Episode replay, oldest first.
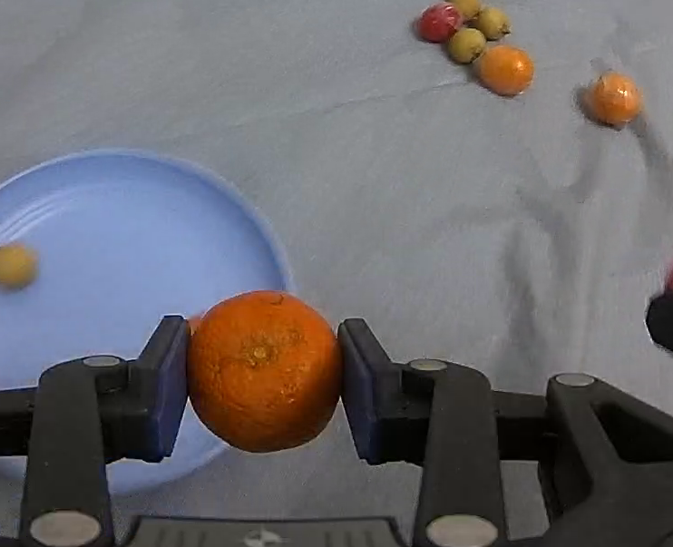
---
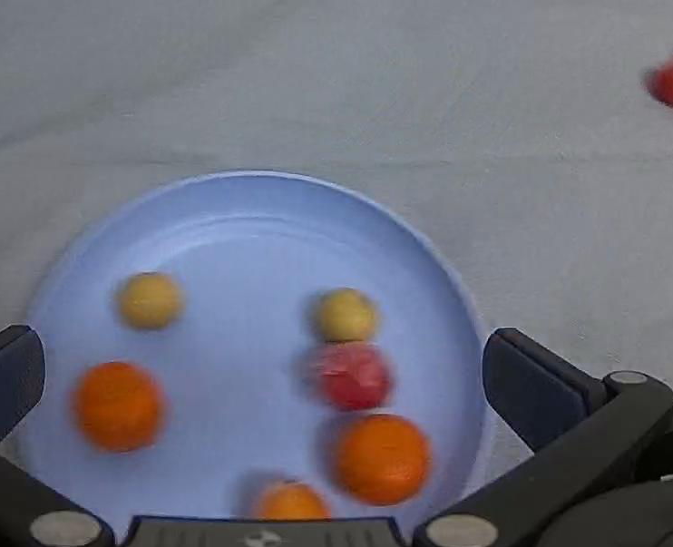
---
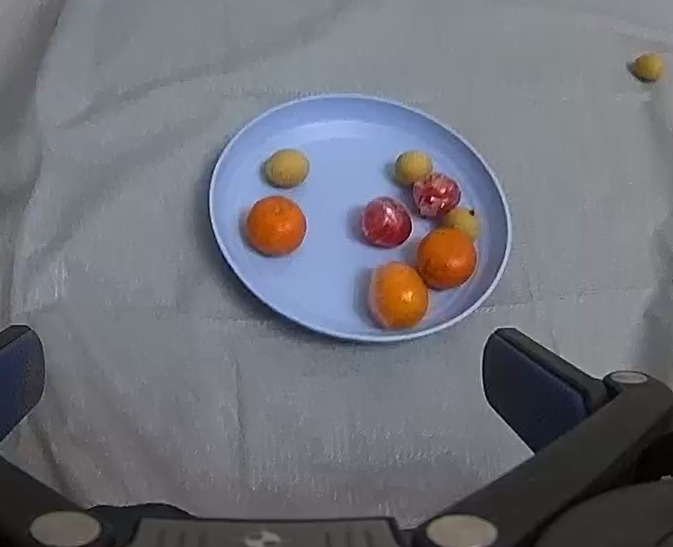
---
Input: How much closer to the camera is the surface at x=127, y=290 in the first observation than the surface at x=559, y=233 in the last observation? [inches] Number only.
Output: 4.4
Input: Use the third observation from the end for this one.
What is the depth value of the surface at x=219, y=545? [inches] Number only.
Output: 2.5
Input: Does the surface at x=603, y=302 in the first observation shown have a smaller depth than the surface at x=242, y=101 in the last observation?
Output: Yes
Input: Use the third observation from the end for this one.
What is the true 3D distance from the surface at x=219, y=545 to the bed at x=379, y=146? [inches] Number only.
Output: 15.2
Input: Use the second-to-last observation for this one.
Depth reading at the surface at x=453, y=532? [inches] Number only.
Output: 2.5
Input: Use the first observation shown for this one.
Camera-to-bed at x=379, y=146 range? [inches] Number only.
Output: 17.0
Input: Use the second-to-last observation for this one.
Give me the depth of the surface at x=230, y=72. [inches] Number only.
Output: 14.4
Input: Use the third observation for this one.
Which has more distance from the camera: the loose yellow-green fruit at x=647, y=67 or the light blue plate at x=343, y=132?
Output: loose yellow-green fruit
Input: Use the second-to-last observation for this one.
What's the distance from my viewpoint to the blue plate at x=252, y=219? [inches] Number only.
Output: 12.4
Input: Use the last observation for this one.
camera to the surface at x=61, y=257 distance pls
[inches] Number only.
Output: 15.6
